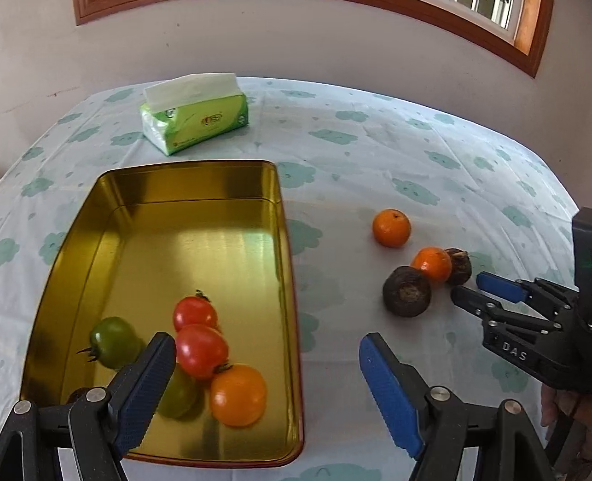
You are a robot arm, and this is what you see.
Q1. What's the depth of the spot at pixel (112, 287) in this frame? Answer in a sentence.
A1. It's about 0.201 metres away.

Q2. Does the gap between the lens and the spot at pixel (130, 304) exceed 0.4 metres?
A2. No.

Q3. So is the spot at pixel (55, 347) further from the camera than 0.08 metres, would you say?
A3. Yes.

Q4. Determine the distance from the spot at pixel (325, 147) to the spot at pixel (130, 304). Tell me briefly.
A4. Straight line: 0.308 metres.

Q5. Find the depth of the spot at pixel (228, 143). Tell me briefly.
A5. Approximately 0.357 metres.

